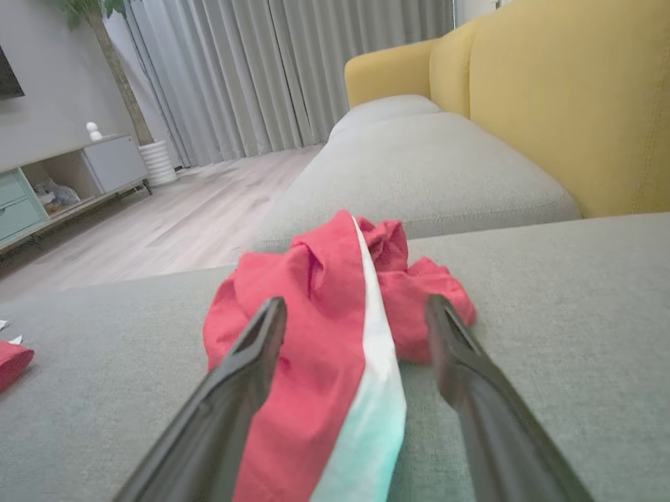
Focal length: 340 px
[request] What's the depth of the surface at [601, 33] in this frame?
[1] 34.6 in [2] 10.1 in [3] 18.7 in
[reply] 3
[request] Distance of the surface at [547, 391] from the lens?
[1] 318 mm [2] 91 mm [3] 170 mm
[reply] 3
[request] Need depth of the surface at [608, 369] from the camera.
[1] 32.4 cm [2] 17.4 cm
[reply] 2
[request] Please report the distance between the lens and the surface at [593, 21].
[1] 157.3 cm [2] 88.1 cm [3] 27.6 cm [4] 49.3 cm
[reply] 4
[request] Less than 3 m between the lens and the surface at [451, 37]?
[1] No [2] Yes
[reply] 2
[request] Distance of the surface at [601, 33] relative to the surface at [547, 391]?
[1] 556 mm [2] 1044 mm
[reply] 1
